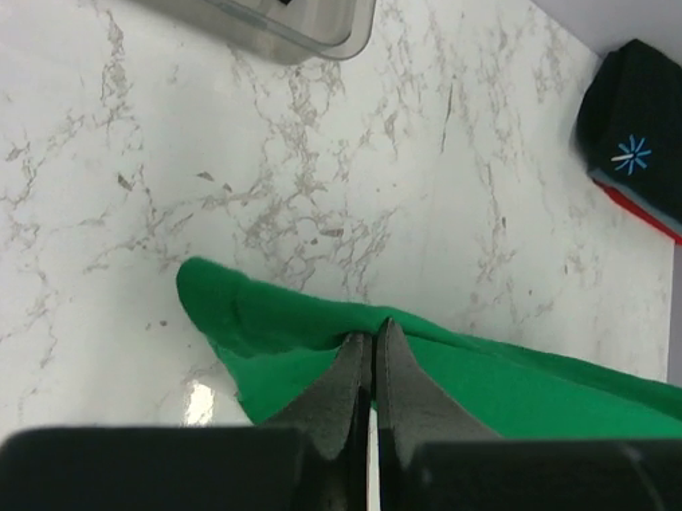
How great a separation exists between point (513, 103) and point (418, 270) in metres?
0.27

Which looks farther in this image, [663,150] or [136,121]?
[663,150]

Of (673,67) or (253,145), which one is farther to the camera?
(673,67)

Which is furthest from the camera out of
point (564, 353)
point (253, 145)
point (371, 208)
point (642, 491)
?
point (564, 353)

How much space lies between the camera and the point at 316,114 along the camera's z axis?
508 millimetres

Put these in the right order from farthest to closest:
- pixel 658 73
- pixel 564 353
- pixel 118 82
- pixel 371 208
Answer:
1. pixel 658 73
2. pixel 564 353
3. pixel 371 208
4. pixel 118 82

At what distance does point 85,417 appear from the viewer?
0.39 m

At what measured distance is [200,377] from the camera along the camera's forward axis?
0.43 meters

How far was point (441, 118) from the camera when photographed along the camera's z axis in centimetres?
59.0

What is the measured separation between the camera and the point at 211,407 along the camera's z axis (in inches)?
16.96

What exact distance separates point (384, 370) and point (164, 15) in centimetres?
43.4

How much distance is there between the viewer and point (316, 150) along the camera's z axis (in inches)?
19.85

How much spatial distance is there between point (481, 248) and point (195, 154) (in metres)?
0.33

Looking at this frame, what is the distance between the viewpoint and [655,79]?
70.9 cm

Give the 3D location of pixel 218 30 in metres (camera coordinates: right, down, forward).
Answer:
(-0.104, -0.192, 0.458)

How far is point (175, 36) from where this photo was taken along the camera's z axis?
0.45 metres

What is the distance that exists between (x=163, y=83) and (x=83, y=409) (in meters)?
0.26

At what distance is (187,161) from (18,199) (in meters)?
0.12

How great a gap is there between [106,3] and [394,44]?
0.28m

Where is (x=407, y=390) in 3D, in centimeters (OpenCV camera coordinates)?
(1.2, 2.4, 9.2)

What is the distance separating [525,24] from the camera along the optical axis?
68.4 centimetres

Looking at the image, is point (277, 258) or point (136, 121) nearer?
point (136, 121)

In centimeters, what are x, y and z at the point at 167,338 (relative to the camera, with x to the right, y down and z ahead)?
(-13.5, 6.5, 41.9)
